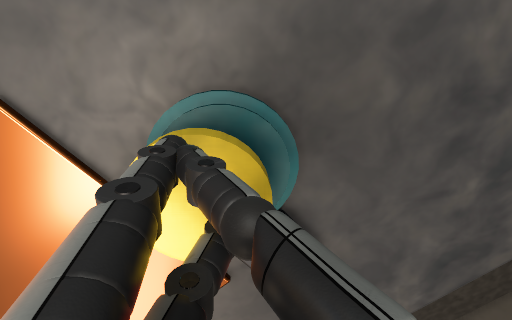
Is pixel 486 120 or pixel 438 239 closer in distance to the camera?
pixel 486 120

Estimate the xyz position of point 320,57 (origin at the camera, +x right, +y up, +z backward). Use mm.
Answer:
(43, 69, -168)

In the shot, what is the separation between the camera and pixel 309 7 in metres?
0.16

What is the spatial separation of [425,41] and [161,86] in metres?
0.18

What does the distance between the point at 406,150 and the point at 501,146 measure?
7.9cm

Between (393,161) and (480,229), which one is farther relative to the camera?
(480,229)

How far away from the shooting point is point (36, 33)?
15.4 cm

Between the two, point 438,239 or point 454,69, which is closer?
point 454,69

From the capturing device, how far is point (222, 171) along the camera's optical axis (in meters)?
0.09

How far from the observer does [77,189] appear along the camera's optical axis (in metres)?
0.19

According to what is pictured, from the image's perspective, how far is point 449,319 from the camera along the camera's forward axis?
153.6 cm

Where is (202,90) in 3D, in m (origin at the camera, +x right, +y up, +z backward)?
(-0.037, 0.048, -0.173)

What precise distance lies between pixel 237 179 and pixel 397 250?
0.731ft

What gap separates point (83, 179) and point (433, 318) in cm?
203.9

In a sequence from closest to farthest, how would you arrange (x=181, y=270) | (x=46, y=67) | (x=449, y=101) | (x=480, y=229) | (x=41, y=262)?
1. (x=181, y=270)
2. (x=46, y=67)
3. (x=449, y=101)
4. (x=41, y=262)
5. (x=480, y=229)

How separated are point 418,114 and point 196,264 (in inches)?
7.34

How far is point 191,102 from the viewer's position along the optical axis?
16.9 cm

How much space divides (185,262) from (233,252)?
0.131 feet

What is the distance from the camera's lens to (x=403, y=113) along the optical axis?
0.19m

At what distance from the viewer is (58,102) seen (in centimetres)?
17.1

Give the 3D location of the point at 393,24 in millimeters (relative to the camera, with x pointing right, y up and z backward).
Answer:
(89, 88, -163)

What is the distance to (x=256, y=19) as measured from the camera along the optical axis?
15.7 centimetres

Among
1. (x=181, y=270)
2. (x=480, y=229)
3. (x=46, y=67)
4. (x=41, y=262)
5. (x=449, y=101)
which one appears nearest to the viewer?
(x=181, y=270)
